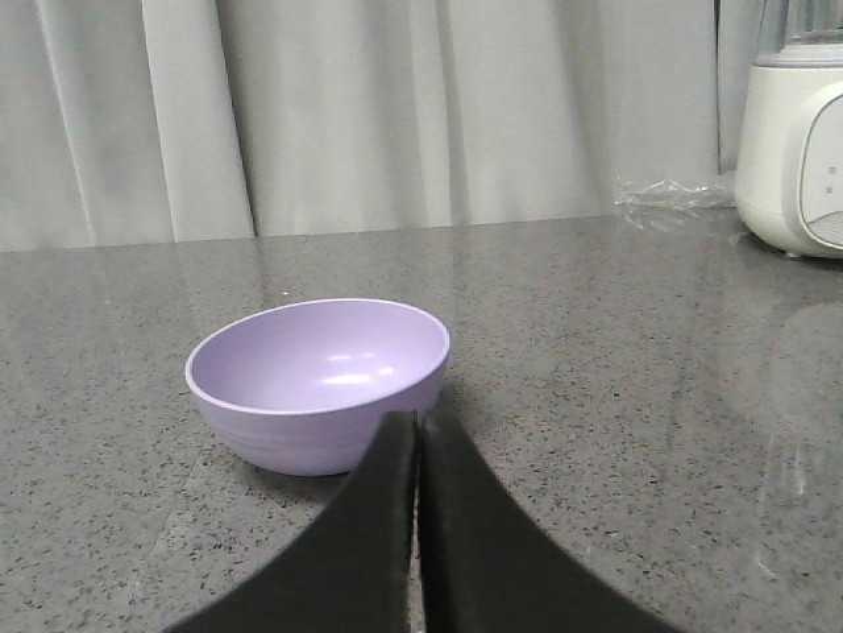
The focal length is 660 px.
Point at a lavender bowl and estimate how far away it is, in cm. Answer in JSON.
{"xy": [297, 381], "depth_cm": 38.3}
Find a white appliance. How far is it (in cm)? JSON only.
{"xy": [788, 178], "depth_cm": 55.5}
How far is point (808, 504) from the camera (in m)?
0.296
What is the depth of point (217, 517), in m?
0.309
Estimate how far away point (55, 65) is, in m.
0.711
